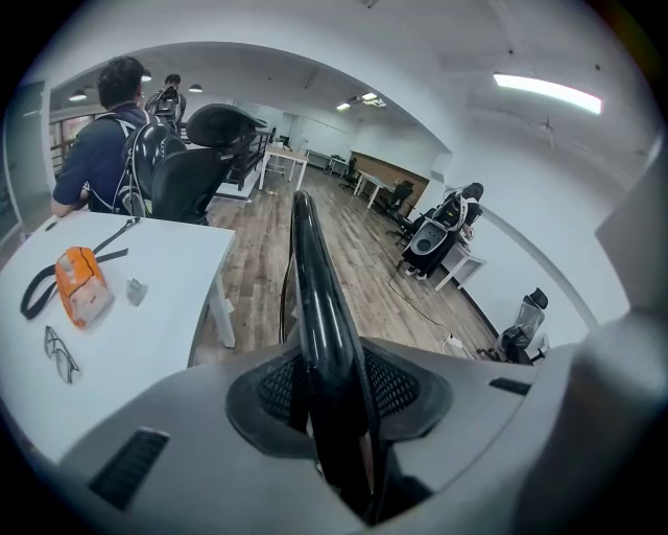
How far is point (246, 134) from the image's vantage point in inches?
16.03

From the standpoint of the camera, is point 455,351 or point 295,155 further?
point 295,155

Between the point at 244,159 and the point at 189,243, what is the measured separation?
230.4 centimetres

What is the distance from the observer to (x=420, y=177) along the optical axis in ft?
11.122

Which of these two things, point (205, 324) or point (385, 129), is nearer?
point (205, 324)

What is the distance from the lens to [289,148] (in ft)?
10.262

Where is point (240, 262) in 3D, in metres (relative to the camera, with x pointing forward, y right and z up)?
(1.277, -0.827, -0.017)

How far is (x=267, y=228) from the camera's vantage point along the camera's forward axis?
1.811m

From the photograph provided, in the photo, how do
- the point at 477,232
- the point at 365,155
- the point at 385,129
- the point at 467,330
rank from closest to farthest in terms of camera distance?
1. the point at 467,330
2. the point at 477,232
3. the point at 385,129
4. the point at 365,155

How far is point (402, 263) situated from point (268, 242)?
1.833 meters

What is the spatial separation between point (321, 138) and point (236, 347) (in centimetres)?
685.0

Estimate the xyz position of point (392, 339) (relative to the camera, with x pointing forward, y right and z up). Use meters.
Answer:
(1.244, 0.521, -0.687)

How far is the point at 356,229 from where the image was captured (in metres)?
2.754

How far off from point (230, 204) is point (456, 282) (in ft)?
13.344

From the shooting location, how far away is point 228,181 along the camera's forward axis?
7.203ft

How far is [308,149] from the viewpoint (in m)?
5.366

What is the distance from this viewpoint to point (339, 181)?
5768 millimetres

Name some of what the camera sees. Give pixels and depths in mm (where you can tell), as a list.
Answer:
- backpack (152, 159)
- office chair (204, 157): 352 mm
